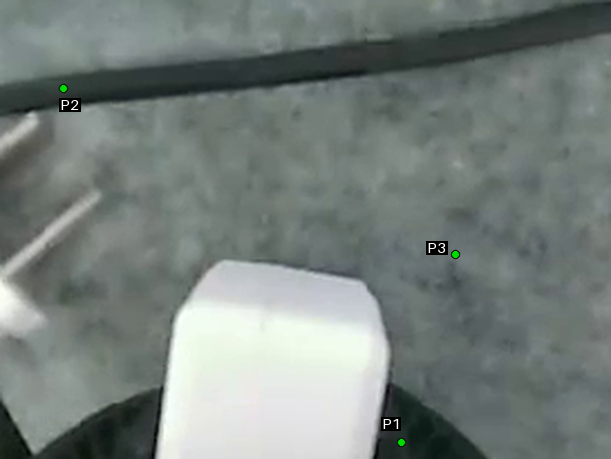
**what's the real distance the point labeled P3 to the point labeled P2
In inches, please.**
2.0

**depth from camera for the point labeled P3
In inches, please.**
4.9

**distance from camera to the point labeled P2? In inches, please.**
4.4

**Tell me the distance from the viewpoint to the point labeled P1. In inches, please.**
4.5

